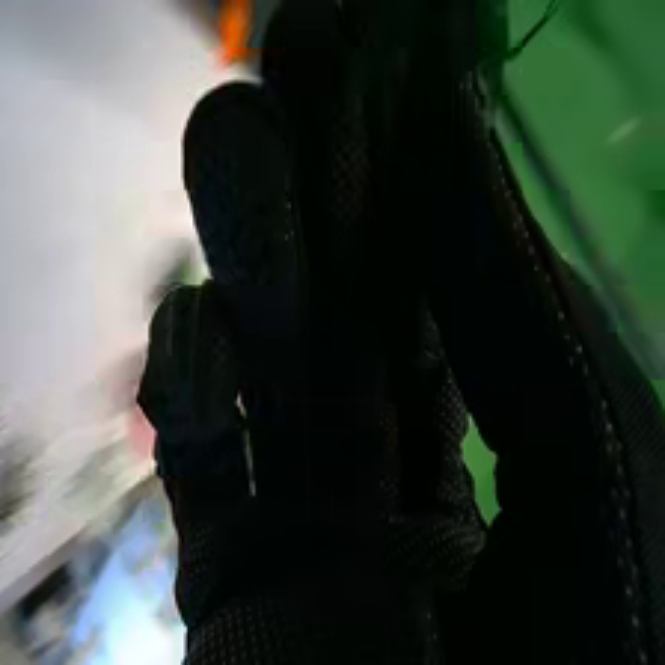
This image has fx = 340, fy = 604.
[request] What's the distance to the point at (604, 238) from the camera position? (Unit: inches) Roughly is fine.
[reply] 41 in or so.
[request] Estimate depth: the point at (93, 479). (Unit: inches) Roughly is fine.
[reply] The point at (93, 479) sits about 11 in away.
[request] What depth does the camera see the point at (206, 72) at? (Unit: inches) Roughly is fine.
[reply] I'd say 7 in.
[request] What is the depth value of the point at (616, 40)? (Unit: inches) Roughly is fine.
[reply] Close to 41 in.
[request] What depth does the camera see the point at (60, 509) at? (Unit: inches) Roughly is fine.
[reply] The camera is 11 in from the point at (60, 509).
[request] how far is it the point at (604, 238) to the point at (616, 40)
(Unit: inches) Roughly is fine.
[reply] Around 14 in, point to point.
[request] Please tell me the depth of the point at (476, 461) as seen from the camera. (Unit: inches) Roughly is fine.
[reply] It's roughly 46 in from the lens.
